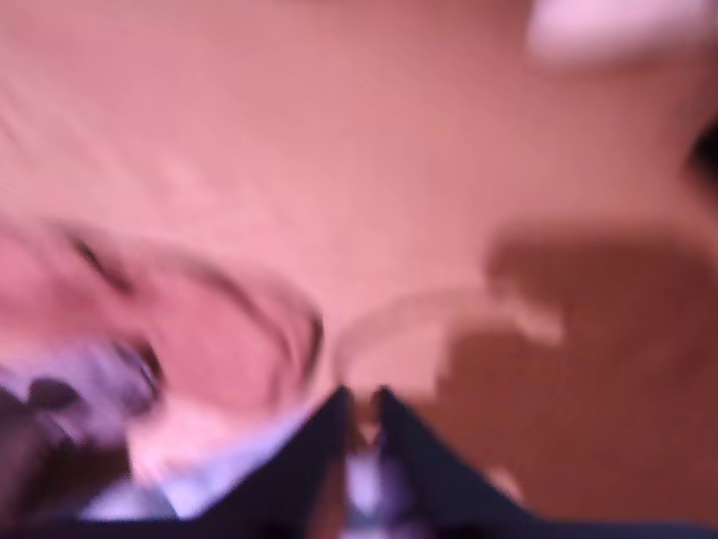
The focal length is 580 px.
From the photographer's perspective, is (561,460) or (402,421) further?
(561,460)

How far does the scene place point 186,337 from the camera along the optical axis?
0.277 metres

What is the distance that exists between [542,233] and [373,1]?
149 millimetres

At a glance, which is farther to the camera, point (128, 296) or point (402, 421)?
point (128, 296)

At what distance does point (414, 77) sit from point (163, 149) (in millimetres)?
133

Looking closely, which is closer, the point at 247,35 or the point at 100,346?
the point at 100,346

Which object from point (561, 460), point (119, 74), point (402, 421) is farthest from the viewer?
point (119, 74)

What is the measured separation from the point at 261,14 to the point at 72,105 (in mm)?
107

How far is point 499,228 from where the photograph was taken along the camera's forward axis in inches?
11.37

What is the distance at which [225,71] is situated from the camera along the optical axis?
0.300m

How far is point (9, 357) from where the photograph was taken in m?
0.271

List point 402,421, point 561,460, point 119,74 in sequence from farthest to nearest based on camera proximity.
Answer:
1. point 119,74
2. point 561,460
3. point 402,421

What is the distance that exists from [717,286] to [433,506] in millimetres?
263

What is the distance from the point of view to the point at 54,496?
0.261 meters

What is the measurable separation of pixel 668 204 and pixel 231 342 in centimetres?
22.6

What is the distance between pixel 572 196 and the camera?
0.292m

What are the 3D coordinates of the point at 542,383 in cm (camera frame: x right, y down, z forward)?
(8.7, 5.4, 27.6)

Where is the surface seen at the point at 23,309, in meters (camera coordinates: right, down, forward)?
(-0.155, 0.018, 0.267)

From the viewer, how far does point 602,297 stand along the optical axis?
11.16 inches

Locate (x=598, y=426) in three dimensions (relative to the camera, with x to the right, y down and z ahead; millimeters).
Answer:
(112, 74, 272)

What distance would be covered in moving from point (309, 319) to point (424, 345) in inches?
2.24

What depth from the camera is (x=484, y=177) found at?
0.961 ft

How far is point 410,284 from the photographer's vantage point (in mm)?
283
